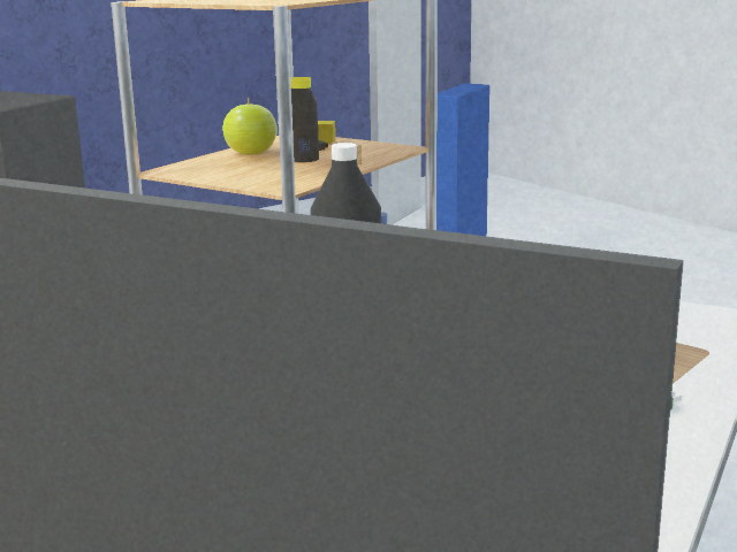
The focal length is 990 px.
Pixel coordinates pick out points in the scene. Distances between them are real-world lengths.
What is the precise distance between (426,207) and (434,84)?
7.62 inches

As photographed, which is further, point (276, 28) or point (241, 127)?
point (241, 127)

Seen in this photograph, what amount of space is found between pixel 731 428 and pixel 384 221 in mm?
622

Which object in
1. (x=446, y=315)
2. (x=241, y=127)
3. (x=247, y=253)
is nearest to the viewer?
(x=446, y=315)

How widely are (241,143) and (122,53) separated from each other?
22.3 centimetres

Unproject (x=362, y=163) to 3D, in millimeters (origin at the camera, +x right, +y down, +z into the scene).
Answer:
(-9, -163, 1441)

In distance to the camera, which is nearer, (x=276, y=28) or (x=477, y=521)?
(x=477, y=521)

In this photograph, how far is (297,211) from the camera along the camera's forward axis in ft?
5.674

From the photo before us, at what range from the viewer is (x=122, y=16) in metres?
1.330

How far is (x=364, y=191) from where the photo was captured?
1204 mm

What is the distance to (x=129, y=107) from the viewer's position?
4.485 ft

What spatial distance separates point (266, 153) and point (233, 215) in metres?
0.815

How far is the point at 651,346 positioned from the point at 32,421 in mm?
562

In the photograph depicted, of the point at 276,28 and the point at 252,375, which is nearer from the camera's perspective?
the point at 252,375

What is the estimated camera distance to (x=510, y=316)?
0.645 metres

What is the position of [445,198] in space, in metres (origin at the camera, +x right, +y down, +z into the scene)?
(0.228, -0.232, 2.967)

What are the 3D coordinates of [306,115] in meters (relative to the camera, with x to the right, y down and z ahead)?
(-0.089, -0.232, 1.436)

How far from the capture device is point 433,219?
1575 mm

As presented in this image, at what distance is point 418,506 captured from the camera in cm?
72.5

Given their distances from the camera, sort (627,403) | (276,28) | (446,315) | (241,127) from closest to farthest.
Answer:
(627,403) < (446,315) < (276,28) < (241,127)

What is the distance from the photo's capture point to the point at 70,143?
101.07 inches

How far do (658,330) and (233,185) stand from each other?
82.1 centimetres

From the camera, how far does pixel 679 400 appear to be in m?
1.213
